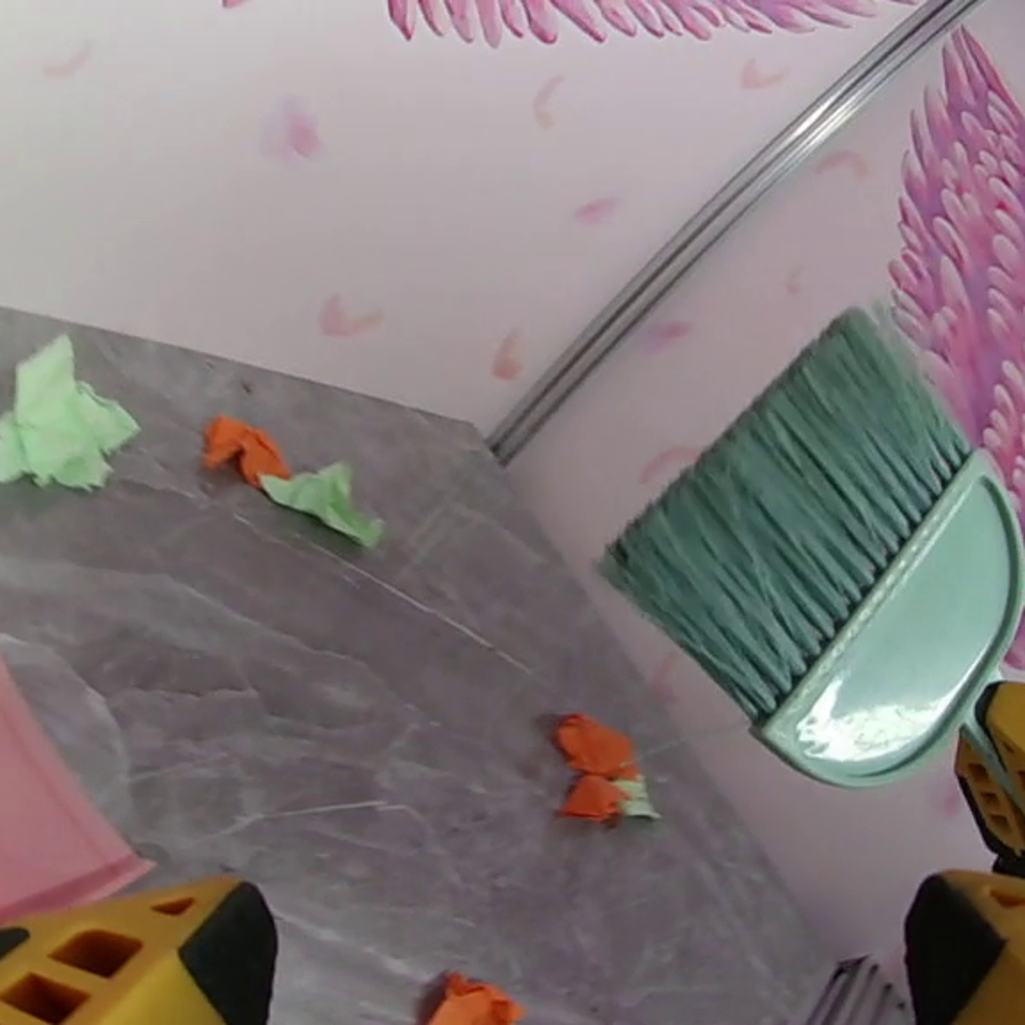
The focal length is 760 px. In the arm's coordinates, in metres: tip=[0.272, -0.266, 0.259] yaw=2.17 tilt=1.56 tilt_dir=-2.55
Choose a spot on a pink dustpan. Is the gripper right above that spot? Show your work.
Pink dustpan: at (4, 835)
Spot straight below the gripper: below the picture
Error right in the picture ≈ -0.105 m
Error up in the picture ≈ 0.077 m
Picture right, in the arm's axes = (cos(yaw), sin(yaw)) = (cos(2.17), sin(2.17)) = (-0.564, 0.826)
Picture up, in the arm's axes = (-sin(yaw), cos(yaw)) = (-0.826, -0.564)
Move = error right * picture right + error up * picture up = -0.105 * (-0.564, 0.826) + 0.077 * (-0.826, -0.564) = (-0.004, -0.130) m
Target = tip + move = (0.272, -0.266) + (-0.004, -0.130) = (0.268, -0.396) m
Distance to move = sqrt((-0.004)^2 + (-0.130)^2) = 0.130 m
Lined up (within 0.02 m)? 0.130 >= 0.02, so no
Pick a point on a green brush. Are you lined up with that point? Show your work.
Green brush: at (835, 557)
Spot straight below the gripper: below the picture
Error right in the picture ≈ 0.055 m
Error up in the picture ≈ 0.121 m
Picture right, in the arm's axes = (cos(yaw), sin(yaw)) = (cos(2.17), sin(2.17)) = (-0.564, 0.826)
Picture up, in the arm's axes = (-sin(yaw), cos(yaw)) = (-0.826, -0.564)
Move = error right * picture right + error up * picture up = 0.055 * (-0.564, 0.826) + 0.121 * (-0.826, -0.564) = (-0.131, -0.023) m
Target = tip + move = (0.272, -0.266) + (-0.131, -0.023) = (0.141, -0.289) m
Distance to move = sqrt((-0.131)^2 + (-0.023)^2) = 0.133 m
Lined up (within 0.02 m)? 0.133 >= 0.02, so no
